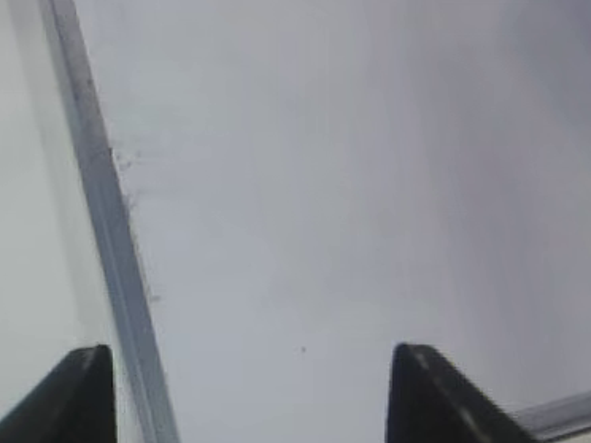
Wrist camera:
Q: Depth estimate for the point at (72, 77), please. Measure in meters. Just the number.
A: 0.384
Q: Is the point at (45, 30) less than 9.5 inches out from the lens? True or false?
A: false
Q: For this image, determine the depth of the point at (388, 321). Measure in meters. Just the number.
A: 0.385
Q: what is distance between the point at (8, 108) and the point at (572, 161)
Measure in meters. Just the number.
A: 0.289
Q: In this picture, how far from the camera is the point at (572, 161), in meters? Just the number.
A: 0.418
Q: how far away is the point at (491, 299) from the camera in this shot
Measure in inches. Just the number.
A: 15.6
